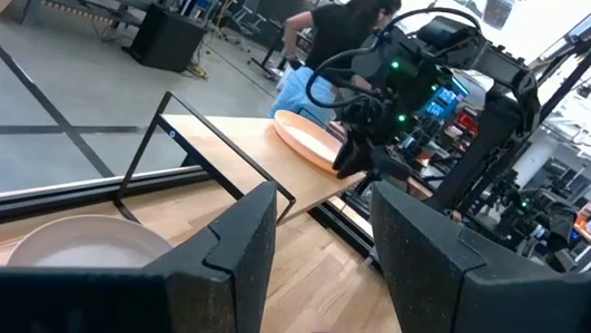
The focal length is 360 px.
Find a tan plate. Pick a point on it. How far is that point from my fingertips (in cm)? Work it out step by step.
Where the fingertips would meet: pixel (329, 199), depth ≈ 11.0 cm
Tan plate: pixel (87, 240), depth ≈ 40.5 cm
Forward = object depth − fingertip depth = 40.5 − 11.0 = 29.5 cm
Right of the fingertips ≈ -24.6 cm
Down from the fingertips ≈ 9.9 cm
Distance = √(forward² + right² + down²) = √(29.5² + (-24.6)² + 9.9²) = 39.7 cm
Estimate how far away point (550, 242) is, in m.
2.513
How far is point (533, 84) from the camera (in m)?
0.583
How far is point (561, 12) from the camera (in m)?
3.550
